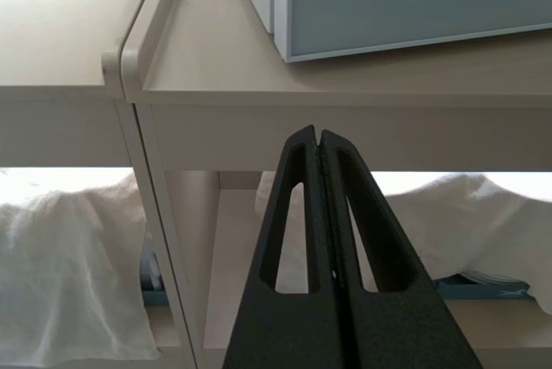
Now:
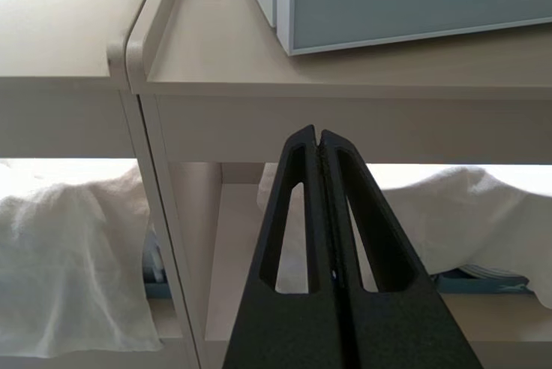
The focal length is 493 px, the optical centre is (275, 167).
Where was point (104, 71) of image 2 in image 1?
[99, 80]
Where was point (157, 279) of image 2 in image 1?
[154, 286]
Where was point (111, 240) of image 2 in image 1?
[108, 248]
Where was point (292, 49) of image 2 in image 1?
[289, 56]
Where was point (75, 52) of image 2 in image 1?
[69, 61]
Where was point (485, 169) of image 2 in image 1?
[485, 175]
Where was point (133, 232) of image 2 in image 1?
[130, 240]
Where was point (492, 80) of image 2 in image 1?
[493, 88]
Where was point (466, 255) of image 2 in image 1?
[467, 260]
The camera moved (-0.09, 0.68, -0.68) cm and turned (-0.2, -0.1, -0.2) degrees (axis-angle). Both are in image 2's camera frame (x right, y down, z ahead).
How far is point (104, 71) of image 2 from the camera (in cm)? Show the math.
Match in image 1: (99, 80)
Lens distortion: small
Corrected for the turn = (99, 80) rotated by (0.2, 0.1, 0.2) degrees = (100, 78)
Parallax in y = 78 - 71 = 7 px, too small to triangulate
Depth by eye ≈ 42.6 cm
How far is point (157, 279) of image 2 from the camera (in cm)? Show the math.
Match in image 1: (154, 286)
Lens distortion: small
Corrected for the turn = (154, 286) rotated by (0.2, 0.1, 0.2) degrees = (155, 284)
Parallax in y = 284 - 279 = 5 px, too small to triangulate
Depth by eye ≈ 79.6 cm
